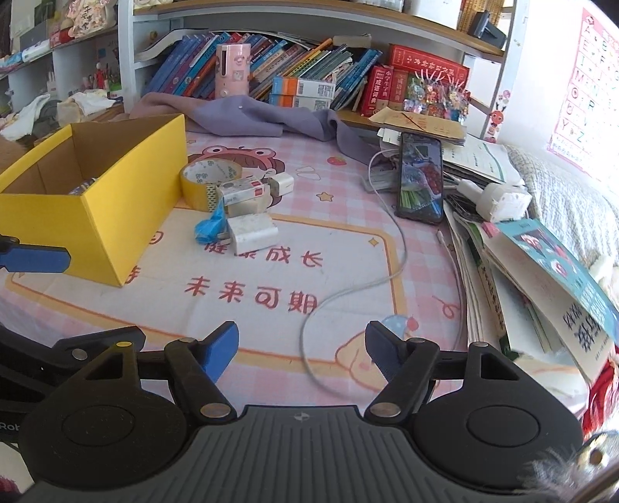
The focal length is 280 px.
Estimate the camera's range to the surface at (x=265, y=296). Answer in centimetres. 28.7 cm
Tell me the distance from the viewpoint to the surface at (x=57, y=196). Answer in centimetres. 18.8 cm
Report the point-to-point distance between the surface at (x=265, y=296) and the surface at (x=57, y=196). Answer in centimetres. 22.9 cm
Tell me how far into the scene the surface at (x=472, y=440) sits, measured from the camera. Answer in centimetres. 4.1 cm
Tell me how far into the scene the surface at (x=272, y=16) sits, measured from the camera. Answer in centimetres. 61.7 cm
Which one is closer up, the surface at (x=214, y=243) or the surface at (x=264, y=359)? the surface at (x=264, y=359)
